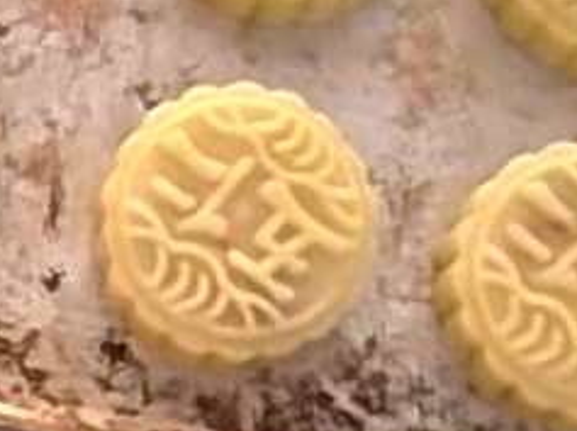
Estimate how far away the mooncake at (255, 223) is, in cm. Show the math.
Opposite edges: (97, 223), (380, 223)
Real span: about 6.9 cm
Span in pixels = 380 - 97 = 283 px
Focal length: about 1500 px
Depth = focal length * real span / span in pixels = 1500 * 6.9 / 283 = 36.6 cm
